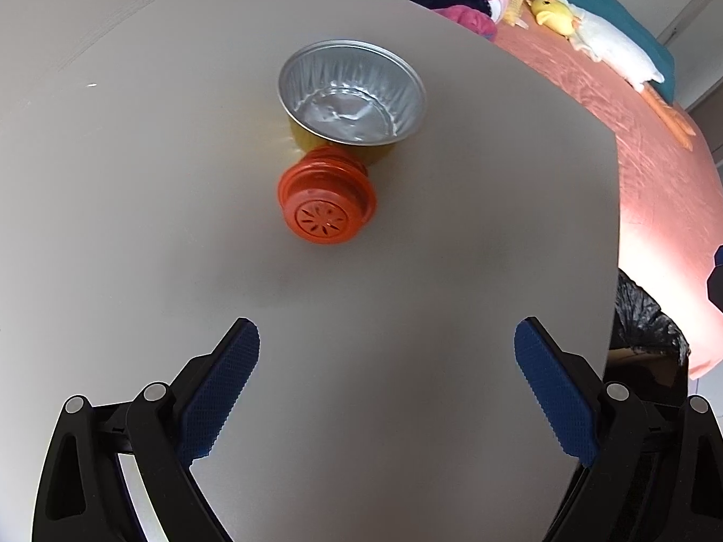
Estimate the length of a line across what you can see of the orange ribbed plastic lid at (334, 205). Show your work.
Real size ≈ 3.9 cm
Endpoints: (299, 162), (356, 232)
Size in the image = √((356 − 299)² + (232 − 162)²) = 90 px
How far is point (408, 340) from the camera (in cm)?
15.5
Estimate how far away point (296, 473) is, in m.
0.12
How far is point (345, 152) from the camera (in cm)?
14.4
